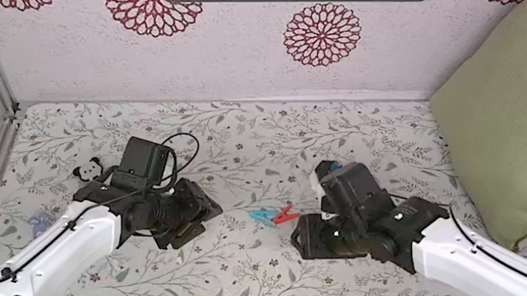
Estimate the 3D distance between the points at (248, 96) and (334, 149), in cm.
25.5
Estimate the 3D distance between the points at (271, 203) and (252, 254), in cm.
13.7
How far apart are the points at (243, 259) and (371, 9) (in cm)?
58.9
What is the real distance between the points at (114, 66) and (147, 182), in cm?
58.2
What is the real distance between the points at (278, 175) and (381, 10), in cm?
41.5
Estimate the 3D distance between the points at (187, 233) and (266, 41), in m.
0.54
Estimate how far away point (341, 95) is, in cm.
127.3
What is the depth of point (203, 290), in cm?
94.2
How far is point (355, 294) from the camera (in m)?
0.94
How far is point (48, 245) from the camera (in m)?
0.54
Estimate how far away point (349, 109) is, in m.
1.24
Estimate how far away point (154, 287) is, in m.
0.95
